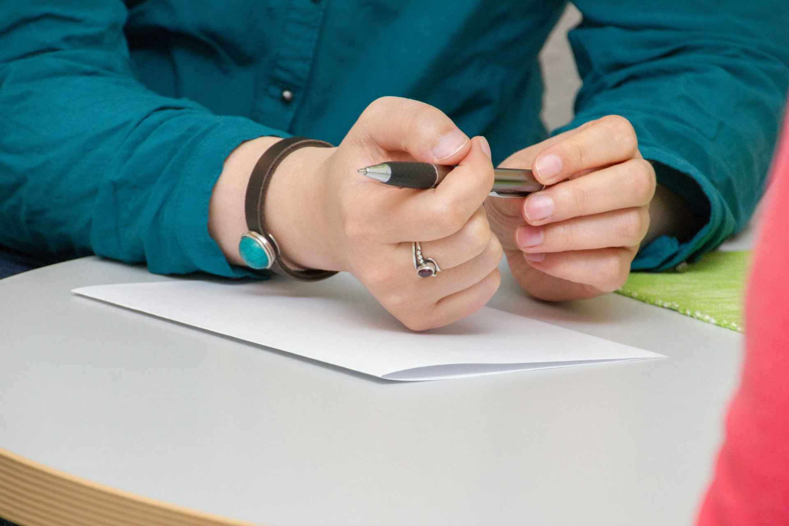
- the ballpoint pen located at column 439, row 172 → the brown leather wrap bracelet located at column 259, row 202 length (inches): 4.3
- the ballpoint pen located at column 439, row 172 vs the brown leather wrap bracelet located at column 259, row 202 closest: ballpoint pen
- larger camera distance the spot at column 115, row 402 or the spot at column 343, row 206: spot at column 343, row 206
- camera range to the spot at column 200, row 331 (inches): 18.2
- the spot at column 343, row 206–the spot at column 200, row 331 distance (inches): 3.1
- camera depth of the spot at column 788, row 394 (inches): 10.1
